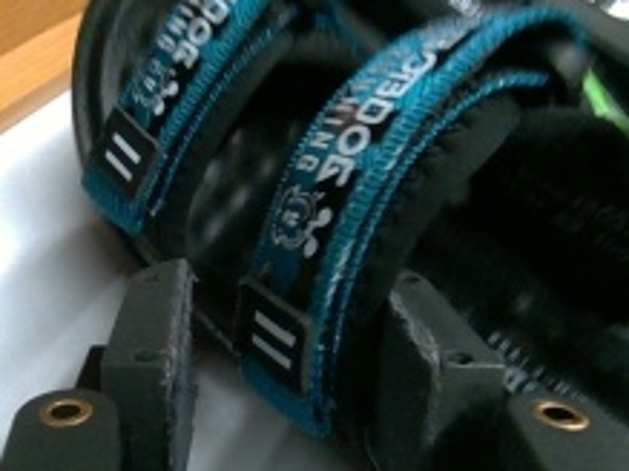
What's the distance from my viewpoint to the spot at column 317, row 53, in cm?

13.6cm

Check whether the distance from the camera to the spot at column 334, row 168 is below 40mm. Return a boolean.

false

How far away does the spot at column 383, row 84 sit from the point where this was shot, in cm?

9.5cm

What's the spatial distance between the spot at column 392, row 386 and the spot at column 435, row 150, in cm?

3.5cm

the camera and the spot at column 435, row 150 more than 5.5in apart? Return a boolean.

false

